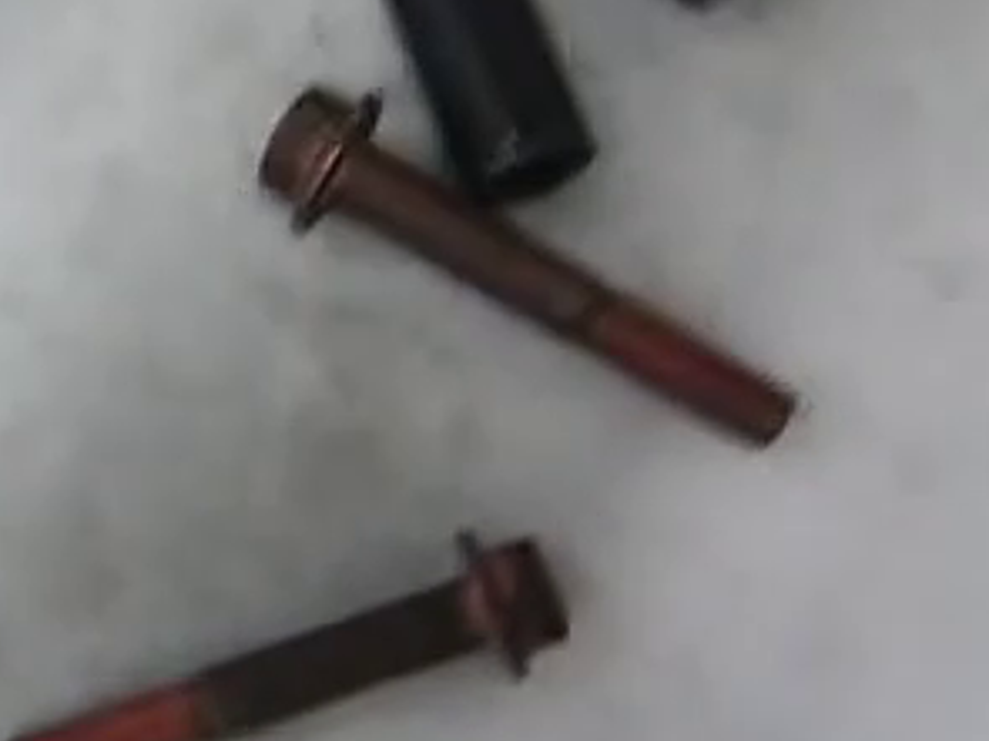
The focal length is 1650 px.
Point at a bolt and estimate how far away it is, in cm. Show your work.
Pixel: (326, 169)
Endpoints: (279, 123), (667, 398)
Apparent span = √((667 − 279)² + (398 − 123)²) = 476 px
Physical span ≈ 6.1 cm
Depth = focal length × physical span ÷ apparent span = 1650 × 6.1 ÷ 476 = 21.1 cm
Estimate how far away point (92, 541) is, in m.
0.217
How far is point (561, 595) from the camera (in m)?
0.211
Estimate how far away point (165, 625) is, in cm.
21.4
